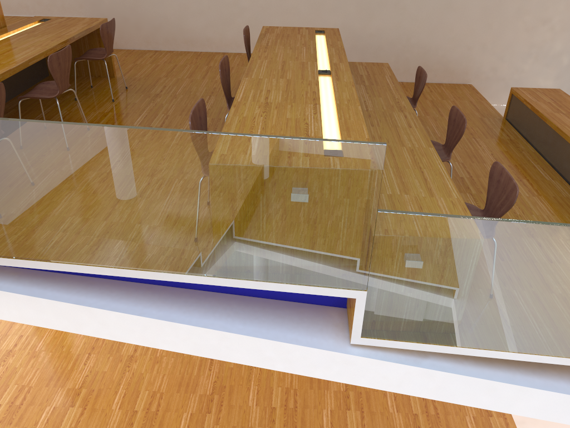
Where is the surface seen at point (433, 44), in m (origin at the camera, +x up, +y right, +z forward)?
(2.17, 1.91, 6.32)

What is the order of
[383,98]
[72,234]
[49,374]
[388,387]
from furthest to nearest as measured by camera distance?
[49,374]
[383,98]
[388,387]
[72,234]

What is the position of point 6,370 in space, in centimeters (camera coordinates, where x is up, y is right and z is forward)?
(-172, -306, 543)

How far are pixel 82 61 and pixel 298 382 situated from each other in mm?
4118

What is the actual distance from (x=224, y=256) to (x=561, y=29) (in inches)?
232

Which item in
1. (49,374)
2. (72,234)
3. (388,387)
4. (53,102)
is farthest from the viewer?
(49,374)

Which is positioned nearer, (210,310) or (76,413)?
(210,310)

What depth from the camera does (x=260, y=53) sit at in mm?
3974

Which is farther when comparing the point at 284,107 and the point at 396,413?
the point at 396,413

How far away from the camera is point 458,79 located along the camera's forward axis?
21.5ft

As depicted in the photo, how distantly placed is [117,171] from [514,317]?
2.00m

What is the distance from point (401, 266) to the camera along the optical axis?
2317 mm

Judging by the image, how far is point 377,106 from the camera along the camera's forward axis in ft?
12.7

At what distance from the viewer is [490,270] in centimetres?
227

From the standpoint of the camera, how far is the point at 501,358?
8.32ft

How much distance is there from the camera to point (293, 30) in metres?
4.76

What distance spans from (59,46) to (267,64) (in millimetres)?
1837

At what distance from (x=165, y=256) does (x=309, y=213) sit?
77cm

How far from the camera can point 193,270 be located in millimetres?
2477

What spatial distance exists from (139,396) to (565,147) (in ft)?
15.6

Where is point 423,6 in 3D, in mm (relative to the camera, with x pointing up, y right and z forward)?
(2554, 1709, 6097)

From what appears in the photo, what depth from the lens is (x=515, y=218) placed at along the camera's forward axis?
3.63 metres

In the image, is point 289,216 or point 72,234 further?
point 72,234
